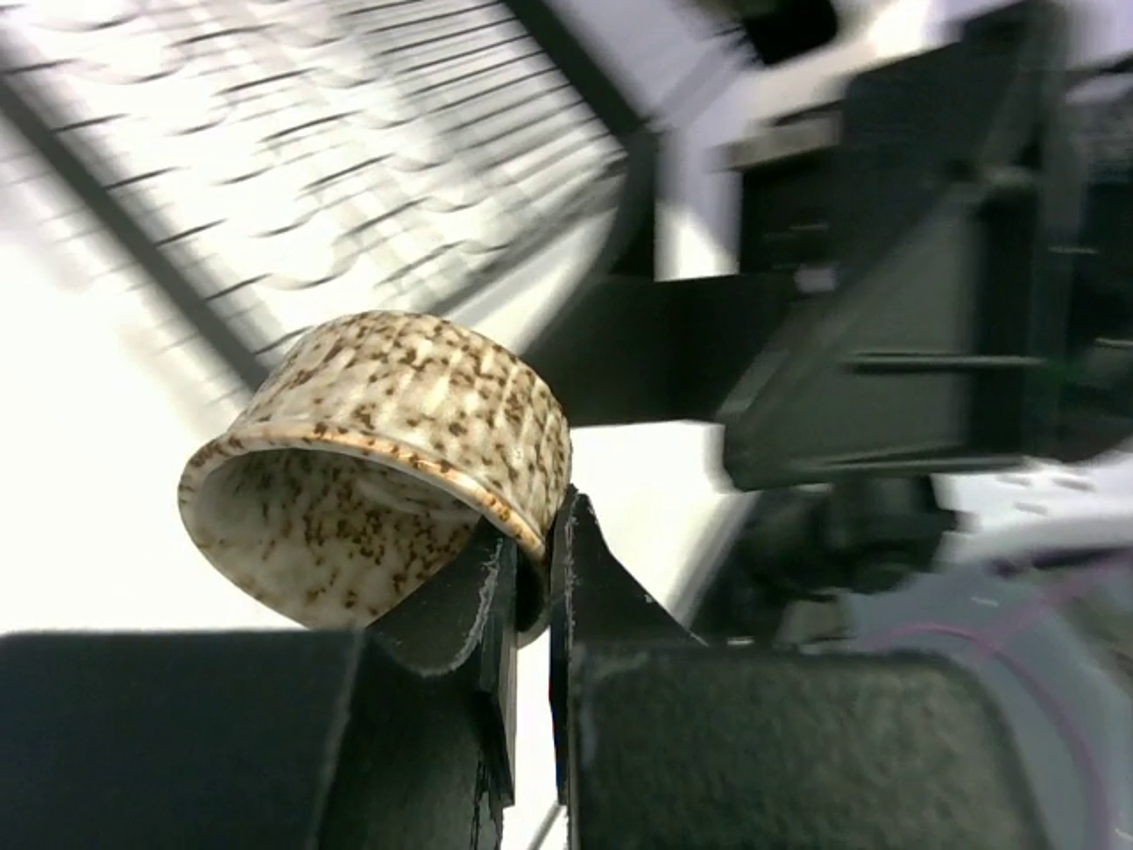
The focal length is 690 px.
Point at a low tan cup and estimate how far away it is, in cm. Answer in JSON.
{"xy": [399, 429], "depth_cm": 10.6}
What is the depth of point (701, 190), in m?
0.694
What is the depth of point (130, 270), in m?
0.346
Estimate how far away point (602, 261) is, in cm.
22.1
